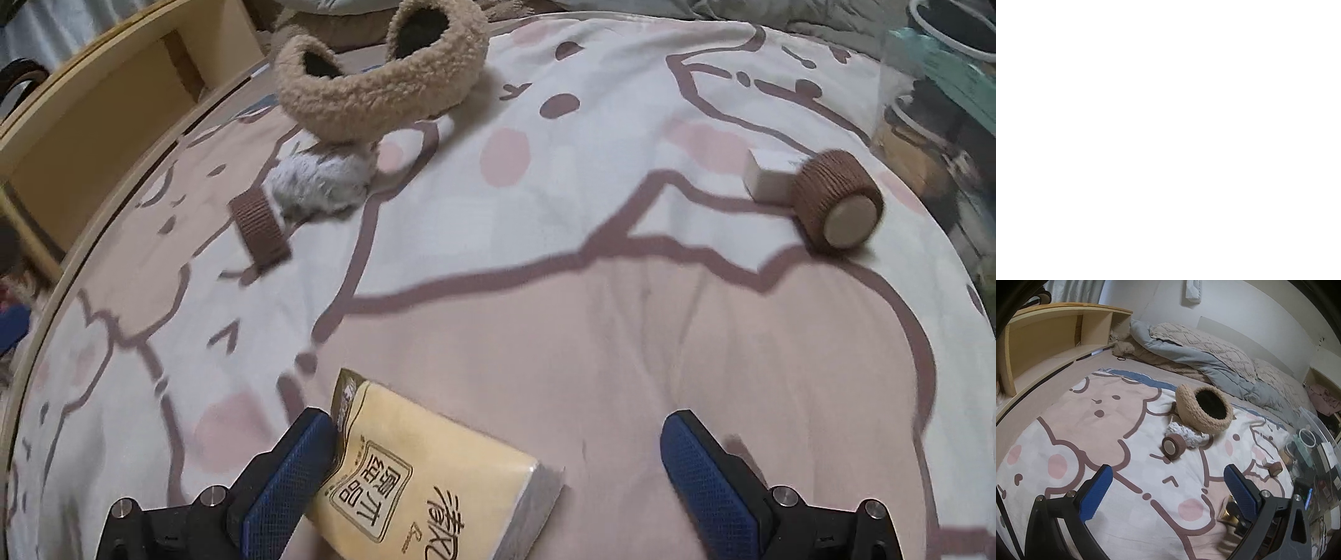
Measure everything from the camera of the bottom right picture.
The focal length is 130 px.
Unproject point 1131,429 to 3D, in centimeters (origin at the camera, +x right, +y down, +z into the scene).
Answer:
(-8.1, 0.3, 28.7)

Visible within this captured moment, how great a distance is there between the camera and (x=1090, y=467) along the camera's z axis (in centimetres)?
18.5

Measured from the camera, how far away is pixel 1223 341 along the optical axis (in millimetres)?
674

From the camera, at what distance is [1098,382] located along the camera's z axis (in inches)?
13.84

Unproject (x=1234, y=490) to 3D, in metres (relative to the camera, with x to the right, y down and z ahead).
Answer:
(0.053, 0.049, 0.086)

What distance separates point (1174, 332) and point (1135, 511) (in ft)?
2.53

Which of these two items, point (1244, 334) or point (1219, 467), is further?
point (1244, 334)

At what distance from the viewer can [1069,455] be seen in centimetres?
17.9

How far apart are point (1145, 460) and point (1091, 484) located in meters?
0.17

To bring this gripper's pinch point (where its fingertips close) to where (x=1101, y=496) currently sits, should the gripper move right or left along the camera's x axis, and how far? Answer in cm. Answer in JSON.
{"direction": "left", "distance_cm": 5.0}

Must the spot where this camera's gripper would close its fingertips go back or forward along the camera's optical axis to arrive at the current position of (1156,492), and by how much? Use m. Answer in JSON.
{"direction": "forward", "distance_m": 0.064}

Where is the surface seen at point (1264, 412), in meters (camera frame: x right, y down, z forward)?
(0.571, -0.089, 0.622)

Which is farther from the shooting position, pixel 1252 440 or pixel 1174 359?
pixel 1174 359

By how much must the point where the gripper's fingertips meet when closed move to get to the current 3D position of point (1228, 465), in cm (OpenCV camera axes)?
(5.2, -0.2, -2.9)

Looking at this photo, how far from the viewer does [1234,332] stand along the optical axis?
784 mm

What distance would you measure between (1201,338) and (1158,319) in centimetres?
49.4

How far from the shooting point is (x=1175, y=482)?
22.0cm

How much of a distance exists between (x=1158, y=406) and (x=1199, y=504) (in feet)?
0.89

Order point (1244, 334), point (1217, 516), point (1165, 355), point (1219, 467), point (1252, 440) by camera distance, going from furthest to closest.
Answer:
1. point (1244, 334)
2. point (1165, 355)
3. point (1252, 440)
4. point (1219, 467)
5. point (1217, 516)

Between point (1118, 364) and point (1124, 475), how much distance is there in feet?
1.76

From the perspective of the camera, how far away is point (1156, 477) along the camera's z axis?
8.53 inches

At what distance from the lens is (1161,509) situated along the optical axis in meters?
0.17

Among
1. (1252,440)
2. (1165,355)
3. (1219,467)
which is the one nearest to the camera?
(1219,467)

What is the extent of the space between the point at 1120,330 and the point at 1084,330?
347mm

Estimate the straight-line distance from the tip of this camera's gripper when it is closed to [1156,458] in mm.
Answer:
124

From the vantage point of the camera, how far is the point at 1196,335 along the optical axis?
0.62 metres

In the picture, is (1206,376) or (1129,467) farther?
(1206,376)
